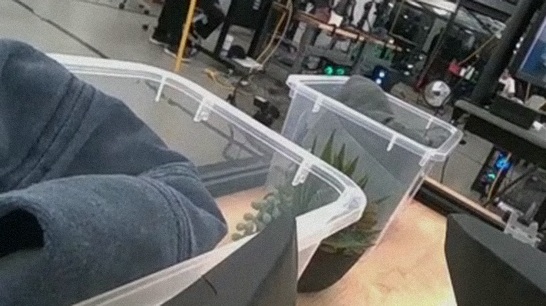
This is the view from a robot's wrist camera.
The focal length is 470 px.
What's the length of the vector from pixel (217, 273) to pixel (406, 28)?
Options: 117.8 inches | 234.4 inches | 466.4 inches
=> 234.4 inches
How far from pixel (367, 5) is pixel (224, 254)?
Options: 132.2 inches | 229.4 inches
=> 229.4 inches
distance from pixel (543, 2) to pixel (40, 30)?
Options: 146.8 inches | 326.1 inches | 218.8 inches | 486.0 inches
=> 146.8 inches
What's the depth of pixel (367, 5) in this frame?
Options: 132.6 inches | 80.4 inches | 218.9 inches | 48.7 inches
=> 218.9 inches
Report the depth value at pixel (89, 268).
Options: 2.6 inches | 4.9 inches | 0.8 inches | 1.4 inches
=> 4.9 inches
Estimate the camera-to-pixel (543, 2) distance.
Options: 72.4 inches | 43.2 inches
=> 43.2 inches
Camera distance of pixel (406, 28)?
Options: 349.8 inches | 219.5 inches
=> 219.5 inches
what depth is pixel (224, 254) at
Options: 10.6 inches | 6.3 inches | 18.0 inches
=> 6.3 inches
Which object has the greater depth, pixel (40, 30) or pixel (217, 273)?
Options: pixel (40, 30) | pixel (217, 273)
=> pixel (40, 30)
